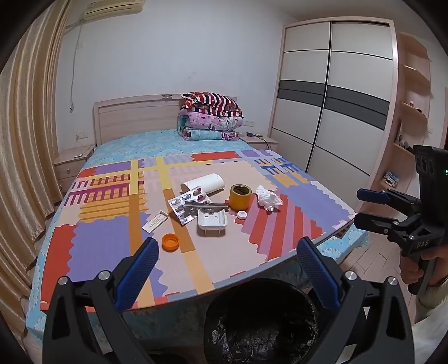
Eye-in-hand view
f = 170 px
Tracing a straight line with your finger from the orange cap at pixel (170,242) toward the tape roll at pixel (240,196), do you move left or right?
Right.
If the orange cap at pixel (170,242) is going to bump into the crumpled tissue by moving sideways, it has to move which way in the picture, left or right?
Right.
